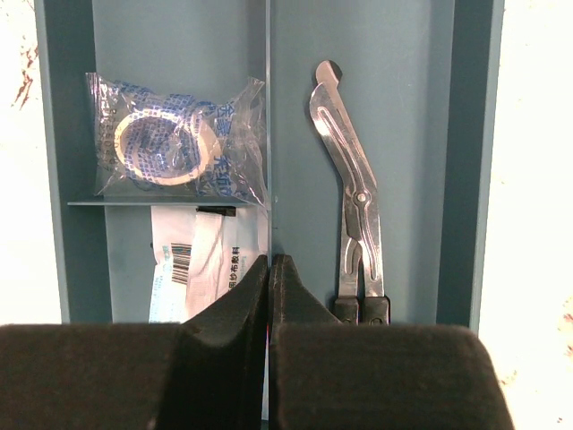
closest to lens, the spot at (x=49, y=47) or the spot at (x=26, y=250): the spot at (x=49, y=47)
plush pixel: not in this picture
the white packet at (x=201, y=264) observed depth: 15.0 centimeters
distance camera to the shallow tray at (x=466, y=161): 14.1 centimeters
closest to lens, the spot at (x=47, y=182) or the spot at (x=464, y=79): the spot at (x=464, y=79)
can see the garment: false
